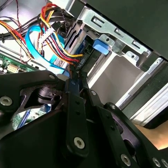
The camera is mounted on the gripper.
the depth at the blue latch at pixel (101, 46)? 0.142 m
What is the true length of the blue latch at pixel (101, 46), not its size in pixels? 0.019 m
